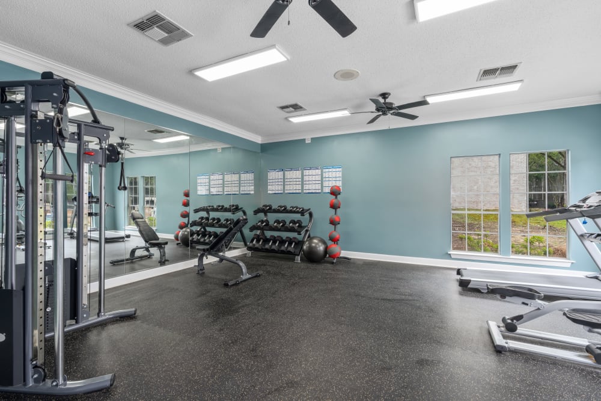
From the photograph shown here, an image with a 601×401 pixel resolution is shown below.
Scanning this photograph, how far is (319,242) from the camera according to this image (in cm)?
506

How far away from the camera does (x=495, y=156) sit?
4.53 m

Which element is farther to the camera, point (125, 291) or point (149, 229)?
point (149, 229)

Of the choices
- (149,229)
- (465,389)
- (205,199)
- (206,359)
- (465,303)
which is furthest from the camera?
(205,199)

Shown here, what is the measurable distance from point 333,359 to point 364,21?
9.07 ft

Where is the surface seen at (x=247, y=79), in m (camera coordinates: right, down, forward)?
(-0.68, -1.55, 3.38)

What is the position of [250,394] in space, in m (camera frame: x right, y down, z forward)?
(-0.30, 1.16, 1.58)

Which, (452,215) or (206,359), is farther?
(452,215)

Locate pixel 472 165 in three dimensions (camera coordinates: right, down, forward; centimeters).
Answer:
(323, -67, 496)

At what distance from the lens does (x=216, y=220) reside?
5148 millimetres

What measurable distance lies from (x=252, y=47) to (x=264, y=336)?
2767mm

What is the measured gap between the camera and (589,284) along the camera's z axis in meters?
3.02

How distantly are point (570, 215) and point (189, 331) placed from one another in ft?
11.0

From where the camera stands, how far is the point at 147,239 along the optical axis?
410cm

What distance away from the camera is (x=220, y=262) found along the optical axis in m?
4.77

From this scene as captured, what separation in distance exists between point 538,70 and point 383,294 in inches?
128

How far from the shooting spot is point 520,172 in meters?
4.38

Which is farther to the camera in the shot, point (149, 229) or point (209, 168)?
point (209, 168)

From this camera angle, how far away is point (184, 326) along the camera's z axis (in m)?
2.45

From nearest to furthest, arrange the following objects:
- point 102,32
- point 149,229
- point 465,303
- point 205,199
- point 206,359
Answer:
point 206,359
point 102,32
point 465,303
point 149,229
point 205,199

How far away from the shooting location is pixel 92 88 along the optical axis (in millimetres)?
3318

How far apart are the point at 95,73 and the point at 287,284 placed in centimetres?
361

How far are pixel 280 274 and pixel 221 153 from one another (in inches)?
110
